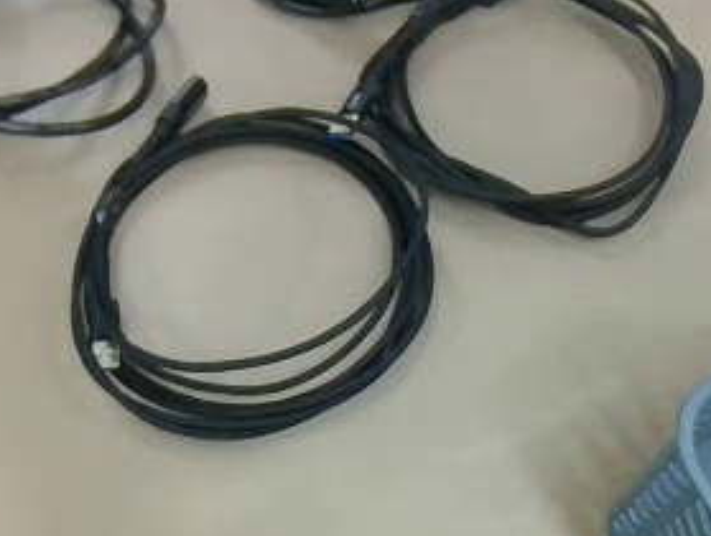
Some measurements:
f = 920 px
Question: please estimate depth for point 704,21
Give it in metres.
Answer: 0.515 m

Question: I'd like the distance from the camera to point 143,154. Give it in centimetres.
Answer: 45.0 cm

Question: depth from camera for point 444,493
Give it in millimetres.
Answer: 388 mm

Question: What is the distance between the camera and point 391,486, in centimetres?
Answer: 39.0 cm

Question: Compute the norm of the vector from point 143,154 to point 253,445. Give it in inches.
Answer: 6.2 in

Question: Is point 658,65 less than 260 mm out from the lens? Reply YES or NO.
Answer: NO

